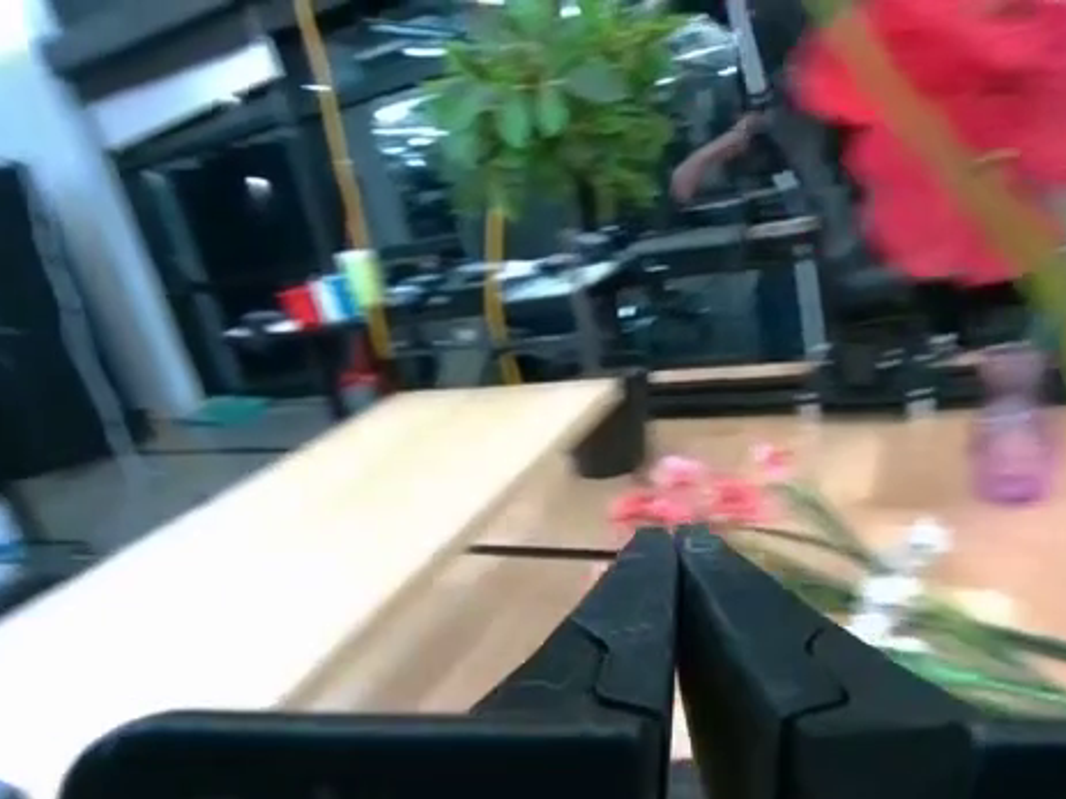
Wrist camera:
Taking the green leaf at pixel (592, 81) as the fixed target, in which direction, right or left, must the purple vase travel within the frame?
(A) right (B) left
B
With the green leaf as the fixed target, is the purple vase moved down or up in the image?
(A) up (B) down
A
